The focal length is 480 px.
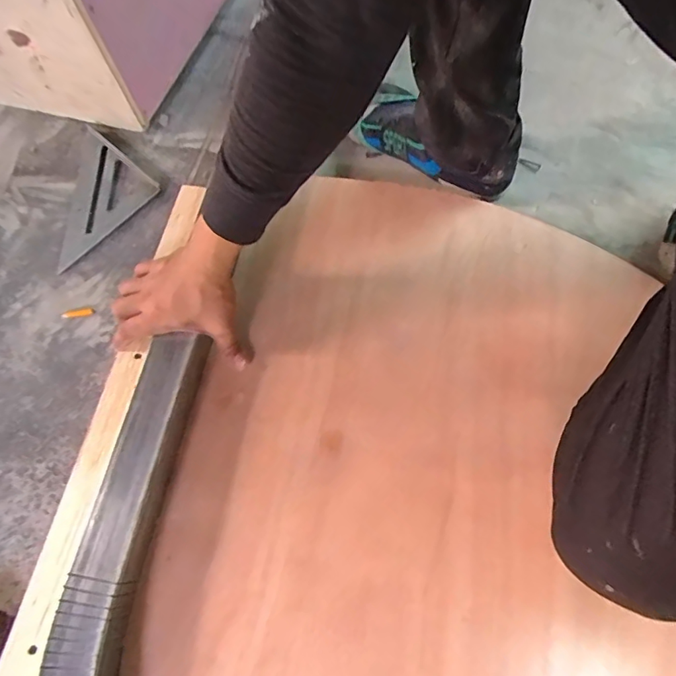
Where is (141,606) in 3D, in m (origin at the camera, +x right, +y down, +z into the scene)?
(-0.181, 0.248, 0.440)

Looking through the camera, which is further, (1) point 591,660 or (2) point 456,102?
(2) point 456,102

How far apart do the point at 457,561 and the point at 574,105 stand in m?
0.635

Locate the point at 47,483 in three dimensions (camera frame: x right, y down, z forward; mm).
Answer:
(-316, 158, 518)

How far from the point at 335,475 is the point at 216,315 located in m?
0.201

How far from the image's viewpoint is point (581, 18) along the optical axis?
73.4cm

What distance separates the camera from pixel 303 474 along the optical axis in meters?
0.478

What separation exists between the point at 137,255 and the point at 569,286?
543 millimetres

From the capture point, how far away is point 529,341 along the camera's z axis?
52.1cm

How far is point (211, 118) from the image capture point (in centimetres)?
73.1

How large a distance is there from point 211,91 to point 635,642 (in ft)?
2.839

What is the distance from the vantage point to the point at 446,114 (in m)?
0.534

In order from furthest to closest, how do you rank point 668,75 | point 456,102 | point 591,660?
point 668,75
point 456,102
point 591,660

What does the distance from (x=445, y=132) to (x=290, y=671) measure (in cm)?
56.2

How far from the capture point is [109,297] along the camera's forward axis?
615 mm

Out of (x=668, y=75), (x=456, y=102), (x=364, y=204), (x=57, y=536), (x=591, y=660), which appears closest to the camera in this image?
(x=591, y=660)

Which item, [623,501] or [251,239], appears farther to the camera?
[251,239]

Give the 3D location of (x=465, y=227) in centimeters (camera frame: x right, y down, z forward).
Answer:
(15.7, -13.6, 58.9)

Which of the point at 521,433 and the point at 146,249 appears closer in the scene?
the point at 521,433

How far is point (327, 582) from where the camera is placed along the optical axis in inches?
17.40

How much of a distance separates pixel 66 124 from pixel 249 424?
559 mm

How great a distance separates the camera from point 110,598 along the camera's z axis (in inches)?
16.11

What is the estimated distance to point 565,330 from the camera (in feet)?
1.715
